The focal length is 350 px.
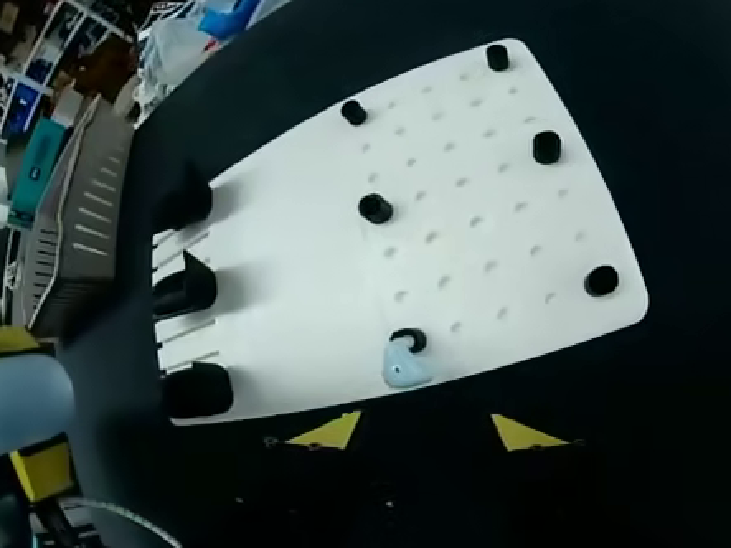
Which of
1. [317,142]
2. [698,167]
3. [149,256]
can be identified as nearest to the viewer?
[698,167]

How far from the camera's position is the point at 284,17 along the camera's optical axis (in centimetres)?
25.8

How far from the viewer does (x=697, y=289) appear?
0.097m

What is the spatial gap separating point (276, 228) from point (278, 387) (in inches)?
3.36

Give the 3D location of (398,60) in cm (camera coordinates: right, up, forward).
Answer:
(1.5, 13.1, 18.5)

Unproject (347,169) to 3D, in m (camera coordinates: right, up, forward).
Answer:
(-0.010, 0.054, 0.174)

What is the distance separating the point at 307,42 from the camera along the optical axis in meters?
0.229

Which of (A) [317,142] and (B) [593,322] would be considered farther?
(A) [317,142]

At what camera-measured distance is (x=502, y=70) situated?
5.70 inches

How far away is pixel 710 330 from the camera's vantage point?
9.1cm

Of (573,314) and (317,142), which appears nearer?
(573,314)

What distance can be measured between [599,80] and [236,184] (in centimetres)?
22.3

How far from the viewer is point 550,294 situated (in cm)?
12.2

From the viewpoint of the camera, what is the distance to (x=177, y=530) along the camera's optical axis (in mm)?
223

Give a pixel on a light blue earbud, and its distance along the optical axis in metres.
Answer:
(405,363), 0.111 metres

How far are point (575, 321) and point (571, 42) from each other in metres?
0.157

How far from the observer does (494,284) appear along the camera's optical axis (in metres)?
0.133

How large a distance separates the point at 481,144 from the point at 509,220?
1.55 inches
